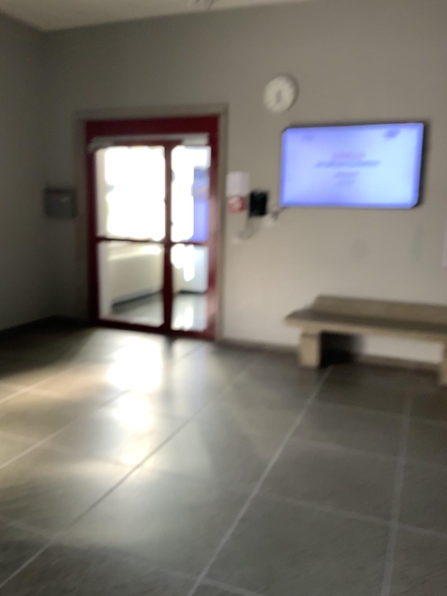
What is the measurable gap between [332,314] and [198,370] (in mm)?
1399

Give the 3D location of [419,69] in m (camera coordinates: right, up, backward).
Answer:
(1.69, 1.97, -4.39)

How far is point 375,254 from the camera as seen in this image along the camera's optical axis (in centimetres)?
478

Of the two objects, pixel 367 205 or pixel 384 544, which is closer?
pixel 384 544

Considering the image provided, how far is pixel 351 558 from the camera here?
2096 millimetres

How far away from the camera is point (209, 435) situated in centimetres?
322

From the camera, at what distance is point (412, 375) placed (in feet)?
15.1

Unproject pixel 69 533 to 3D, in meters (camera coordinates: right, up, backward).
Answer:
(-0.68, -1.05, -2.24)

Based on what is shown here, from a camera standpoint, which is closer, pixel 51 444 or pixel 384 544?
pixel 384 544

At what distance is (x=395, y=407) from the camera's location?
3723mm

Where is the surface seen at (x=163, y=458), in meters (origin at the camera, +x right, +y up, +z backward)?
(-0.35, -0.93, -2.91)

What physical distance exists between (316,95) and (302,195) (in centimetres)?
93

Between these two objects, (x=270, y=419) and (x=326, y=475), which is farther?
(x=270, y=419)

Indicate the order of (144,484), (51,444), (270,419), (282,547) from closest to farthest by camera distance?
1. (282,547)
2. (144,484)
3. (51,444)
4. (270,419)

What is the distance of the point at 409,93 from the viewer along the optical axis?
4.45 m

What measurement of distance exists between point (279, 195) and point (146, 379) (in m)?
2.19

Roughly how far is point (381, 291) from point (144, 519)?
3.26m

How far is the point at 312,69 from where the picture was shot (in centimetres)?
476

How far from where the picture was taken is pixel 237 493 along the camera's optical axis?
2.55 m

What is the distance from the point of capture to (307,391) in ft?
13.3

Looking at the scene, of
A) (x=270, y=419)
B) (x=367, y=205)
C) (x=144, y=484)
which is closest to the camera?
(x=144, y=484)

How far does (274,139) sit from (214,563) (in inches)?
157

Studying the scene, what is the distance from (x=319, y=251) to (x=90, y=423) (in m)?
2.76
